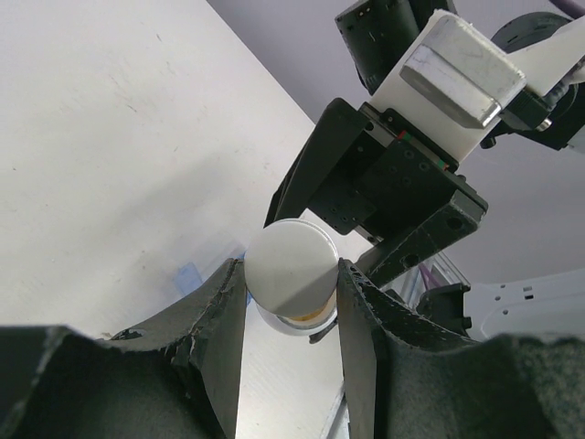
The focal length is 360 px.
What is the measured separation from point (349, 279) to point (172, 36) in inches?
21.25

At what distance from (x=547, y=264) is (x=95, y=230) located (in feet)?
2.42

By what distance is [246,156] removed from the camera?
50.7 centimetres

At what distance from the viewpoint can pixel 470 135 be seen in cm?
17.9

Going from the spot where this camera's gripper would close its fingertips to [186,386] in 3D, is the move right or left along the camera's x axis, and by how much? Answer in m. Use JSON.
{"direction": "left", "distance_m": 0.018}

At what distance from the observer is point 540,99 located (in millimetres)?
142

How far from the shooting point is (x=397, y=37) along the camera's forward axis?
22.3 cm

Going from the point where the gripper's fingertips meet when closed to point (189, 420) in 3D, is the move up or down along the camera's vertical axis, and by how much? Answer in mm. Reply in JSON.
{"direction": "down", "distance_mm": 20}

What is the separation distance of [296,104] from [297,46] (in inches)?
4.15

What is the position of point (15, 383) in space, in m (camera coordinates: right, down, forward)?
(-0.024, 0.014, 0.031)

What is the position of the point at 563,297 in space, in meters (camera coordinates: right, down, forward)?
(0.259, 0.071, 0.339)

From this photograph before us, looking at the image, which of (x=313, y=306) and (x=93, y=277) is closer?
(x=313, y=306)

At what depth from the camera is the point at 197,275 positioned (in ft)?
1.25

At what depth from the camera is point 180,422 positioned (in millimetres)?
65

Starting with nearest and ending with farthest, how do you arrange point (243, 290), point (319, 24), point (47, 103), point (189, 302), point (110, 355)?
point (110, 355) < point (189, 302) < point (243, 290) < point (47, 103) < point (319, 24)

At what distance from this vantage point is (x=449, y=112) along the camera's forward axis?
15.5cm

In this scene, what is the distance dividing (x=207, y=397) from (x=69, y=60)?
1.510 ft

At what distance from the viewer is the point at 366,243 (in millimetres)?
591

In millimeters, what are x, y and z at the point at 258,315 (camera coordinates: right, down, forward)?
(-39, 105, 406)

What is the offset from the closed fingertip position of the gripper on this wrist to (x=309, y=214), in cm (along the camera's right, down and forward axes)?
(2.5, -3.1, 38.7)

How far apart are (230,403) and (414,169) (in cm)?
14.6

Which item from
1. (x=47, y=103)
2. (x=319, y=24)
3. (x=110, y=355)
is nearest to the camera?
(x=110, y=355)

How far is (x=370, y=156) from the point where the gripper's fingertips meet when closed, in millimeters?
93

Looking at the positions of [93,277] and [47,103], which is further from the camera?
[47,103]

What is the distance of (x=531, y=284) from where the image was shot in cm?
36.8

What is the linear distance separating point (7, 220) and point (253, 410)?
0.920ft
